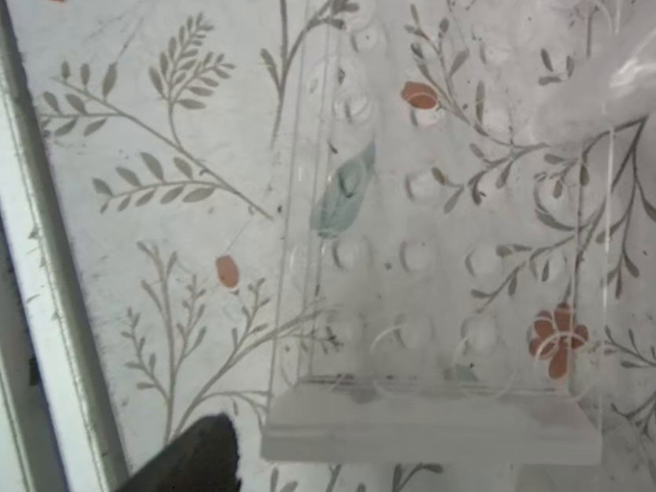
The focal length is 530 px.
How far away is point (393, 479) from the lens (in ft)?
0.526

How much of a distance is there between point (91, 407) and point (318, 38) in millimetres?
111

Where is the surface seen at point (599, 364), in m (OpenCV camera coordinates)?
(0.079, 0.034, 0.147)

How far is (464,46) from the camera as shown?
0.146 metres

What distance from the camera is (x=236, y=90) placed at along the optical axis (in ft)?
0.524

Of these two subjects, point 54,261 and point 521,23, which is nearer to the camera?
point 521,23

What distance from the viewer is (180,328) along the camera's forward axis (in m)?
0.168

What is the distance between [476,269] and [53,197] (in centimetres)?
11.7

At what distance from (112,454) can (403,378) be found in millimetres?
78

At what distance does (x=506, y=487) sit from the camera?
15.5 centimetres

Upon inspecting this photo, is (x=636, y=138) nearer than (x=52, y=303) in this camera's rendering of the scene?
Yes

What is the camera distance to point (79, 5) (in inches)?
6.53

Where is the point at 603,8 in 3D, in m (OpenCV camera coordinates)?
(0.082, -0.067, 0.137)

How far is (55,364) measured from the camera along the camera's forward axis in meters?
0.174

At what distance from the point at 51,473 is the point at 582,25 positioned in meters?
0.187

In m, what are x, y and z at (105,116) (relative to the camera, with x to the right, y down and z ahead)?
(-0.058, -0.035, 0.167)

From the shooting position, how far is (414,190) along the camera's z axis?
15.2cm

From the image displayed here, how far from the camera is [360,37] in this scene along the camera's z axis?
152mm

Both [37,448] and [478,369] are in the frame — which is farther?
[37,448]

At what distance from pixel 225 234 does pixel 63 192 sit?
44mm

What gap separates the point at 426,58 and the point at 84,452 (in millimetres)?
135
